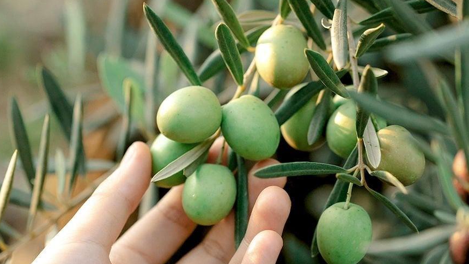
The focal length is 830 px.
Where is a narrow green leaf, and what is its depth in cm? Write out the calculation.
Location: (40, 172)
Endpoints: (29, 229), (48, 115)
Size in the image = √((48 - 29)² + (229 - 115)²) = 116 px
True size ≈ 5.5 cm
Depth = focal length × true size / size in the image = 830 × 5.5 / 116 = 39.4 cm
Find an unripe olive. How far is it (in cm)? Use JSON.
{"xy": [343, 234], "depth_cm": 32.5}
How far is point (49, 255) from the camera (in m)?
0.397
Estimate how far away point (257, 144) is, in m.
0.339
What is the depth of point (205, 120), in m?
0.337
